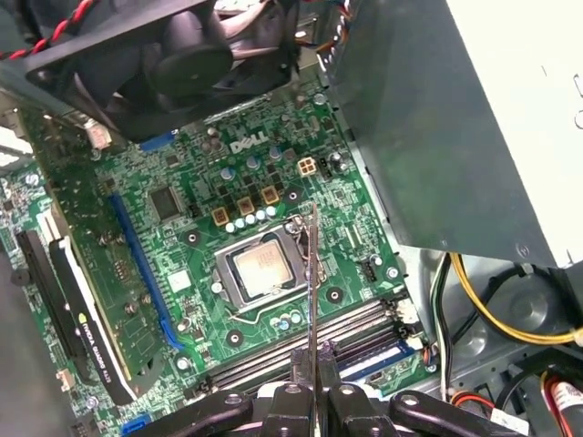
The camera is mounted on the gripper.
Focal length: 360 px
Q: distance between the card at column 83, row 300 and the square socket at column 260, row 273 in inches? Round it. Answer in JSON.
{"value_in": 4}
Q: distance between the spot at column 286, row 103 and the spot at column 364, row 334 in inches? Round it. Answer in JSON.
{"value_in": 7}
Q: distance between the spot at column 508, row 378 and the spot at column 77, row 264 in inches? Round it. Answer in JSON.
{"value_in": 11}
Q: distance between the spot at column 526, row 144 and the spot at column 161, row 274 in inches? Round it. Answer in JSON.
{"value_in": 9}
